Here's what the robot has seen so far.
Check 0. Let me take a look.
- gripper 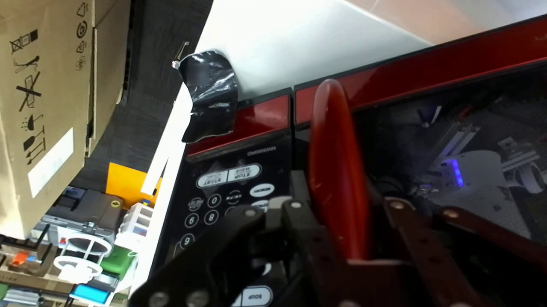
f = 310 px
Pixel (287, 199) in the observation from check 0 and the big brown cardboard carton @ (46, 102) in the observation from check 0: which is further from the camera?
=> the big brown cardboard carton @ (46, 102) in the observation from check 0
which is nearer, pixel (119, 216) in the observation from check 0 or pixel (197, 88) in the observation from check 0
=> pixel (197, 88) in the observation from check 0
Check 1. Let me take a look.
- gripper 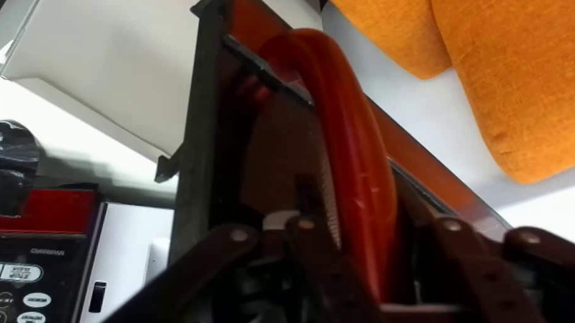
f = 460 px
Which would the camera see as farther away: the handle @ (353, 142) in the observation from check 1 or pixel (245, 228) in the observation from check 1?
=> the handle @ (353, 142) in the observation from check 1
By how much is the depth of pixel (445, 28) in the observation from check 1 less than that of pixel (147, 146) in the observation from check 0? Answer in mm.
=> 1034 millimetres
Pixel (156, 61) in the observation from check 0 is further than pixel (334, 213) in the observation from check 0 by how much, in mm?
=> around 1241 millimetres
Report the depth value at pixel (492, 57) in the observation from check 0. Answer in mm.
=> around 181 millimetres
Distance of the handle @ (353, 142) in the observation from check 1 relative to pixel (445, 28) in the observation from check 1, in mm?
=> around 695 millimetres
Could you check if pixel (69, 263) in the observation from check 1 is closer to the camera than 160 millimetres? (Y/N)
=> N
